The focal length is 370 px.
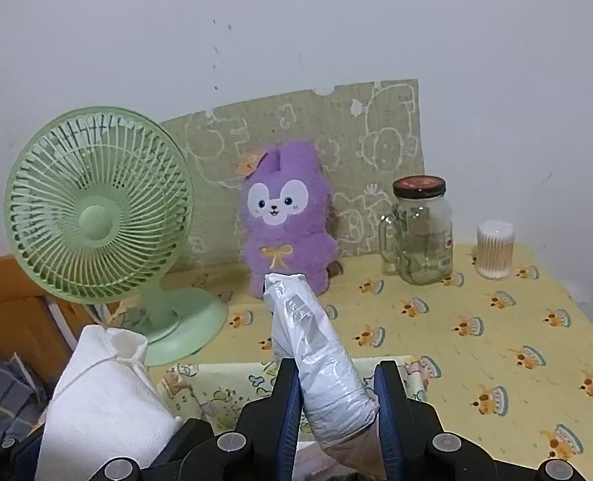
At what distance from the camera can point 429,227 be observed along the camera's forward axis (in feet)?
1.524

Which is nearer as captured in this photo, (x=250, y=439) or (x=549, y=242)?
(x=250, y=439)

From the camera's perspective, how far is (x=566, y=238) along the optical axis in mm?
554

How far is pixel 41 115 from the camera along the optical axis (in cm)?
57.7

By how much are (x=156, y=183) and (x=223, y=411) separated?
232 millimetres

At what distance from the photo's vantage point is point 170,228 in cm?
39.3

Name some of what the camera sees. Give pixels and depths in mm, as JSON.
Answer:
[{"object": "table", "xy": [552, 348], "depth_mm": 323}, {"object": "crinkly plastic-wrapped roll", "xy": [323, 366], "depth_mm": 106}]

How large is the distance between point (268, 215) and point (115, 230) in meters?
0.225

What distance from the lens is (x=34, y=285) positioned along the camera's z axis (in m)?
0.707

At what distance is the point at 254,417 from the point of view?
0.286 feet

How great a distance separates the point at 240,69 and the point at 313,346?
51.9 cm

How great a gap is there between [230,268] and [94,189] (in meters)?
0.342

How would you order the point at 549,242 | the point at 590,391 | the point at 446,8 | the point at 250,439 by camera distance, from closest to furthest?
1. the point at 250,439
2. the point at 590,391
3. the point at 446,8
4. the point at 549,242

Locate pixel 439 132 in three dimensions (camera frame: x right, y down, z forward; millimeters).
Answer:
(214, -172, 526)

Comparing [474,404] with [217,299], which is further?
[217,299]

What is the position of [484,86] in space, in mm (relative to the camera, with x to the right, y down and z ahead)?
(281, -246, 486)

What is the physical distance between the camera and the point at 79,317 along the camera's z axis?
72.4cm

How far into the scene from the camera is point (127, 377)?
12.7 centimetres
